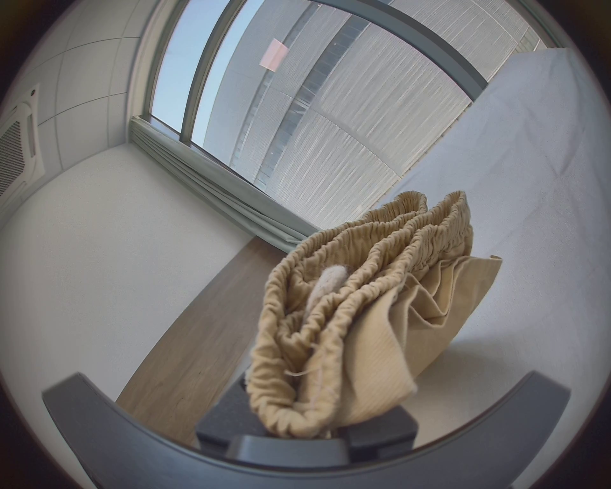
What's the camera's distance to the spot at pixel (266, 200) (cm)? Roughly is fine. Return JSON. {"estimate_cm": 108}
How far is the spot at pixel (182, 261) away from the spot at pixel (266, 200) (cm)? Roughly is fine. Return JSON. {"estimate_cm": 68}
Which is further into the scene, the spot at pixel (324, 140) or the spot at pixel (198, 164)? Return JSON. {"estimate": "spot at pixel (198, 164)"}
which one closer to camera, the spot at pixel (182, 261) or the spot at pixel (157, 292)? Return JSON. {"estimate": "spot at pixel (157, 292)"}
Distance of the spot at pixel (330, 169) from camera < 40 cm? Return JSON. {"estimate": false}
